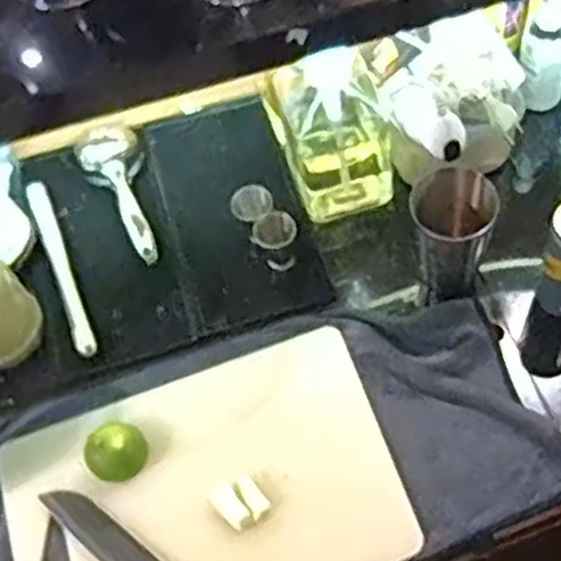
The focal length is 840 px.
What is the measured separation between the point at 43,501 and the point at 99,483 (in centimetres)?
5.0

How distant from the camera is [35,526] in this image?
2.628ft

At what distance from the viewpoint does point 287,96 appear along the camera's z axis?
0.833m

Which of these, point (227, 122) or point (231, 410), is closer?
point (231, 410)

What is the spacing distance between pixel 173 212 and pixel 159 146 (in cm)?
9.1

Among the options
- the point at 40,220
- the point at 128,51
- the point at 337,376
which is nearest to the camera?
the point at 128,51

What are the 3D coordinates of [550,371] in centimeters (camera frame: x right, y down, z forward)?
(26.5, 9.0, 79.9)

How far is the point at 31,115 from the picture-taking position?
71.2 cm

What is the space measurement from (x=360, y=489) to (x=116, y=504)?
0.219 m

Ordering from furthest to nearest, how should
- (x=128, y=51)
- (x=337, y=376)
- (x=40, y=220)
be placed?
(x=40, y=220) → (x=337, y=376) → (x=128, y=51)

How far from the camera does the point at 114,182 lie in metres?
0.953

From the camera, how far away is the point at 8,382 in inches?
35.06

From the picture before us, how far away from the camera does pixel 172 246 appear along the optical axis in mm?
930

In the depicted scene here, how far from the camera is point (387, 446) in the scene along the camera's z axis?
0.786 metres

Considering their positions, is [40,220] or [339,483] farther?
[40,220]

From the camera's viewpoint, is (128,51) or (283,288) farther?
(283,288)

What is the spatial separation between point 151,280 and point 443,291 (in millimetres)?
303

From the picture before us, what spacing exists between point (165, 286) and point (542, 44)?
471 millimetres

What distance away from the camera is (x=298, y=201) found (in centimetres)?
96.5

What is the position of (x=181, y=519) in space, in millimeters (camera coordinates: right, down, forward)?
(-85, 215, 783)

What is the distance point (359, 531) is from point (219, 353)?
0.768 feet

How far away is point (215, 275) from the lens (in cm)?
91.3

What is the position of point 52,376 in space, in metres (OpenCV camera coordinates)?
(-0.217, 0.095, 0.883)
